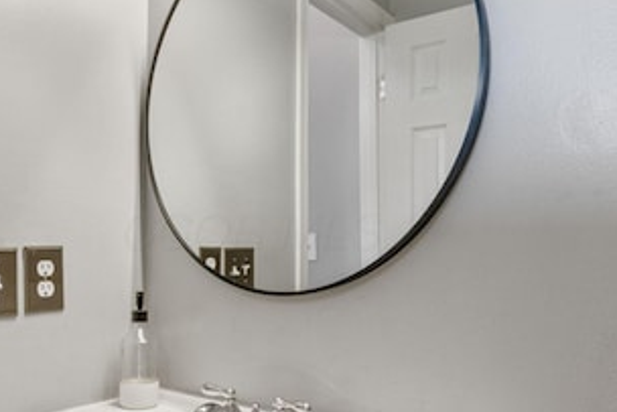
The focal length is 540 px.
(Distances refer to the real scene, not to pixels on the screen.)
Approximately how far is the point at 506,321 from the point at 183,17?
2.99 ft

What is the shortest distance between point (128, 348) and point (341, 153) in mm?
629

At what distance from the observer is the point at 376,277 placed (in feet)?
3.05

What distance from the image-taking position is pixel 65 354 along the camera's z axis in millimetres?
1058

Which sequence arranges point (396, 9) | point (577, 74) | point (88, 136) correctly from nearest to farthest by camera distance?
point (577, 74) < point (396, 9) < point (88, 136)

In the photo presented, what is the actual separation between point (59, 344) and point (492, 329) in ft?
2.68

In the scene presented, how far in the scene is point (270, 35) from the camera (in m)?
1.11

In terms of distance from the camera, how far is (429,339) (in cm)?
87

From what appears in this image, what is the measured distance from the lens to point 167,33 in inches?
48.3

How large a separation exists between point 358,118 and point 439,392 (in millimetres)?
475

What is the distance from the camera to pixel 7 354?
37.7 inches

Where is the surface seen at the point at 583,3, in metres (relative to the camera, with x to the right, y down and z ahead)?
(0.37, -0.27, 0.80)

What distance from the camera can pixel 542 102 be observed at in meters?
0.82

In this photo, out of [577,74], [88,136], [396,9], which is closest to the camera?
[577,74]

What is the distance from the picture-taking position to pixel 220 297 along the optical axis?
3.67 ft

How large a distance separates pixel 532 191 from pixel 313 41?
1.59 ft

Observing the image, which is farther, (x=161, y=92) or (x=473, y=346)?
(x=161, y=92)

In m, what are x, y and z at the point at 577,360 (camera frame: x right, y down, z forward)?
(0.36, 0.21, 0.77)

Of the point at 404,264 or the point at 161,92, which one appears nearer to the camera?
the point at 404,264

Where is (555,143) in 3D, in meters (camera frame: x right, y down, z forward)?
(0.34, -0.09, 0.80)

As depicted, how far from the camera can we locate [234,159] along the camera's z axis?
1.13 metres

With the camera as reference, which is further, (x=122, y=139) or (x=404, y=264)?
(x=122, y=139)

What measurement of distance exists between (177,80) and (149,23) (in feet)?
0.63
